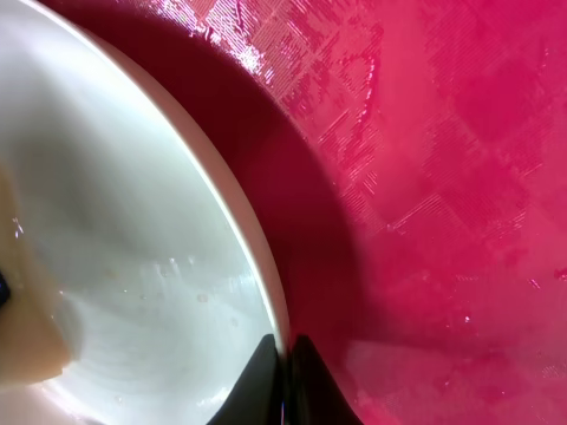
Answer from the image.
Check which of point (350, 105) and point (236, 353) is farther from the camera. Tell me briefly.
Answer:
Point (236, 353) is further.
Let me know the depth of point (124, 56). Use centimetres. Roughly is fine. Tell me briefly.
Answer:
Looks like 10 cm.
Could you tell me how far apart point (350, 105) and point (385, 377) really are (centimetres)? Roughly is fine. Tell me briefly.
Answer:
Best guess: 7 cm.
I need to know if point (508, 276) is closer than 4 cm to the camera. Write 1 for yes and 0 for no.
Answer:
0
